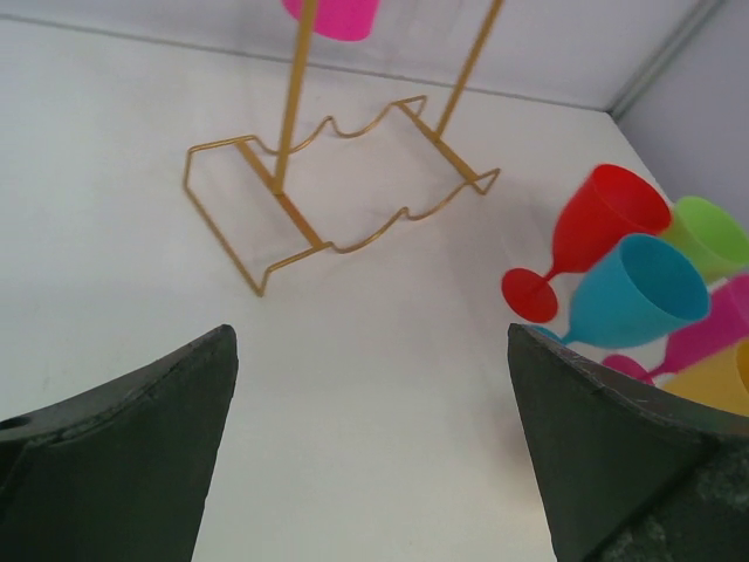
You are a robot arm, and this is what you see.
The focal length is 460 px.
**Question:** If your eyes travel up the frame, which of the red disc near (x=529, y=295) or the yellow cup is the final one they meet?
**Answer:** the red disc

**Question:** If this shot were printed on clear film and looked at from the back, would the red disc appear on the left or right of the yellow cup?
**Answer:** right

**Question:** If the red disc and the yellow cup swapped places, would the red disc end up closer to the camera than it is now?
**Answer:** yes

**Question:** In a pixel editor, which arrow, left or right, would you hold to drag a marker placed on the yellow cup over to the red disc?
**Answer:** left

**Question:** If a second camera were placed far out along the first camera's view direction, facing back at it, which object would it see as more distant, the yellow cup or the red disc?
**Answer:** the yellow cup

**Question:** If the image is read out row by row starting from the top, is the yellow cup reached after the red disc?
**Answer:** yes

